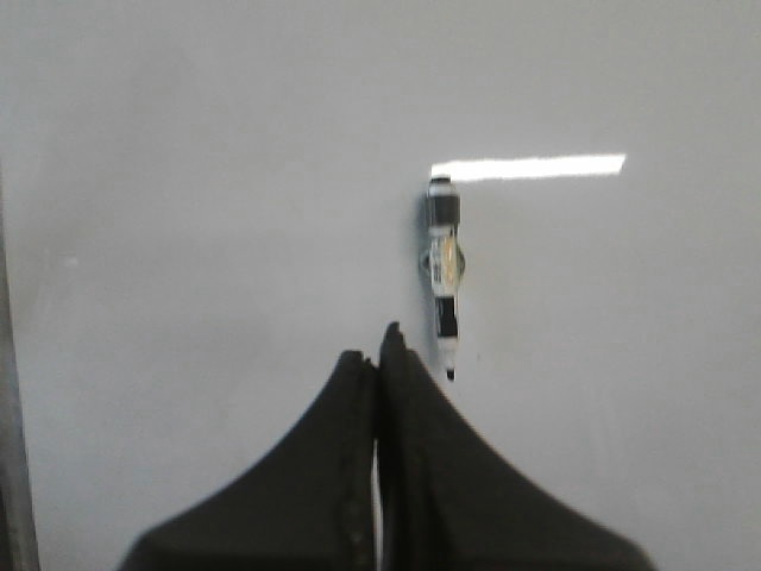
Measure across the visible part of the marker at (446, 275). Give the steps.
Real size ≈ 13.1 cm
Opposite edges: (441, 177), (452, 379)
Size in the image = √((452 − 441)² + (379 − 177)²) = 202 px
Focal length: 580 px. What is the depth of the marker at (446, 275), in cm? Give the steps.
Depth = focal length × real size ÷ size in the image = 580 × 13.1 ÷ 202 = 37.6 cm
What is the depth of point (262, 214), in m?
0.397
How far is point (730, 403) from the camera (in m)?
0.400
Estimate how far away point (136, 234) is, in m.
0.400
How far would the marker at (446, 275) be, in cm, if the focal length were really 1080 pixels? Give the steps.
Depth = focal length × real size ÷ size in the image = 1080 × 13.1 ÷ 202 = 70.0 cm
